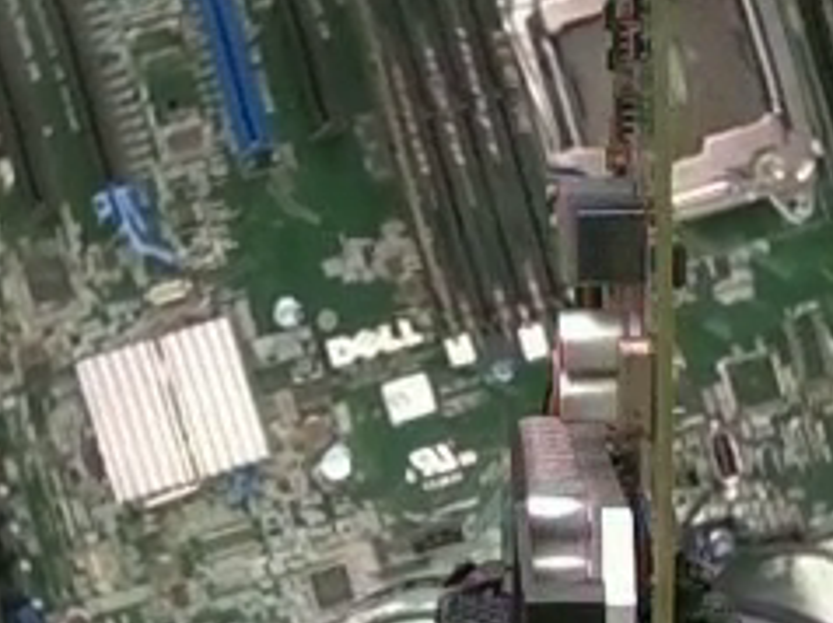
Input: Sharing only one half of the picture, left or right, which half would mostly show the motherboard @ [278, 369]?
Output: left
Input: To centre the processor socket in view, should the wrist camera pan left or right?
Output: right
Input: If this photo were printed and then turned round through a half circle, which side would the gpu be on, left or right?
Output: left
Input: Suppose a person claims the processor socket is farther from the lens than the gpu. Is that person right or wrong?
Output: right
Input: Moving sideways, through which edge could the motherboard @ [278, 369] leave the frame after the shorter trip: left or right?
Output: left
